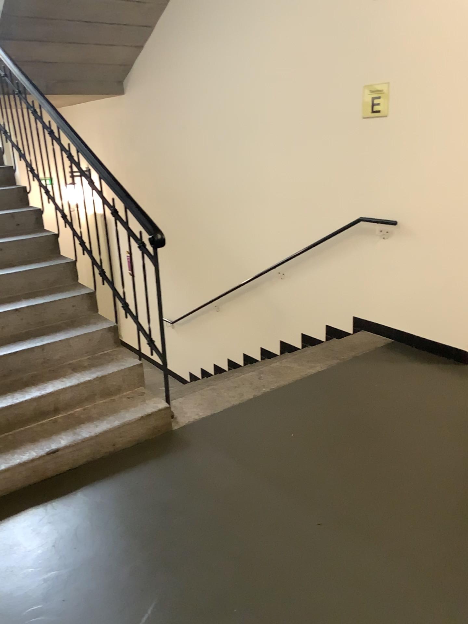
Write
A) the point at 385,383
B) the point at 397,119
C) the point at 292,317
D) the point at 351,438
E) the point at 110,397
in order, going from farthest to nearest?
the point at 292,317 → the point at 397,119 → the point at 385,383 → the point at 110,397 → the point at 351,438

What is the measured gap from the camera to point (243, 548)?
77.6 inches

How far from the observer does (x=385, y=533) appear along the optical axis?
79.3 inches

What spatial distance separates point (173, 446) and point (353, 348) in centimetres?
168

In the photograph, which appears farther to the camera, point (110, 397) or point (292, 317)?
point (292, 317)

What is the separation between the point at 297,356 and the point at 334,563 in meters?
1.93

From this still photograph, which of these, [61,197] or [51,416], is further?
[61,197]

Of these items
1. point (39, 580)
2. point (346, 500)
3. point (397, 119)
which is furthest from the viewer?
point (397, 119)

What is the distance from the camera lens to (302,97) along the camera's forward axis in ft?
13.5

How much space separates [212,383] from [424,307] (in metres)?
1.58

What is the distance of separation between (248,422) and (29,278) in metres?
1.73

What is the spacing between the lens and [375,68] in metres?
3.51

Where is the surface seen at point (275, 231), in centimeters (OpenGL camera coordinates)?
(39, 67, -474)

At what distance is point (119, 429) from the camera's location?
8.64ft

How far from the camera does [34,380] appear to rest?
278 cm

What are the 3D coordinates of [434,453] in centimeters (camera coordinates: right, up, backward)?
(97, -71, -249)

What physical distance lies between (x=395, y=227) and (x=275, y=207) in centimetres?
129

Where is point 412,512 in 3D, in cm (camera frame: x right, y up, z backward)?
(73, -85, -212)

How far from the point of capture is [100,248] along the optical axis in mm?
3332

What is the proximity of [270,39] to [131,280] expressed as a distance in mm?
2529

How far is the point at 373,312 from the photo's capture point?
4.03 m

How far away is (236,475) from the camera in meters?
2.41

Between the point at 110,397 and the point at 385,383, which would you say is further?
the point at 385,383
